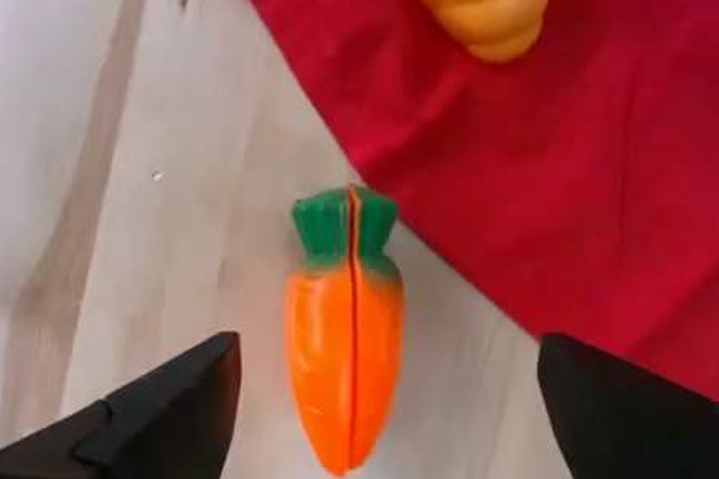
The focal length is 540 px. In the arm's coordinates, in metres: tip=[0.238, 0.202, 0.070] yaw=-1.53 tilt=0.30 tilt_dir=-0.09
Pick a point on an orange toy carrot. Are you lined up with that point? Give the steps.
Orange toy carrot: pixel (343, 293)
Going straight down, the gripper lands at: (381, 324)
Gap right in the picture ~ -0.011 m
Gap up in the picture ~ 0.008 m
Picture right, in the arm's axes = (cos(yaw), sin(yaw)) = (cos(-1.53), sin(-1.53)) = (0.041, -0.999)
Picture up, in the arm's axes = (-sin(yaw), cos(yaw)) = (0.999, 0.041)
Move = gap right * picture right + gap up * picture up = -0.011 * (0.041, -0.999) + 0.008 * (0.999, 0.041) = (0.008, 0.011) m
Goal = tip + move = (0.238, 0.202) + (0.008, 0.011) = (0.246, 0.213) m
Length of the move = sqrt(0.008**2 + 0.011**2) = 0.014 m
Lined up (within 0.02 m)? 0.014 < 0.02, so yes
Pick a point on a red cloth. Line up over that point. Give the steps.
Red cloth: pixel (634, 174)
Going straight down, the gripper lands at: (381, 324)
Gap right in the picture ~ 0.095 m
Gap up in the picture ~ 0.047 m
Picture right, in the arm's axes = (cos(yaw), sin(yaw)) = (cos(-1.53), sin(-1.53)) = (0.041, -0.999)
Picture up, in the arm's axes = (-sin(yaw), cos(yaw)) = (0.999, 0.041)
Move = gap right * picture right + gap up * picture up = 0.095 * (0.041, -0.999) + 0.047 * (0.999, 0.041) = (0.051, -0.093) m
Goal = tip + move = (0.238, 0.202) + (0.051, -0.093) = (0.289, 0.109) m
Length of the move = sqrt(0.051**2 + (-0.093)**2) = 0.106 m
Already lined up (within 0.02 m)? 0.106 >= 0.02, so no
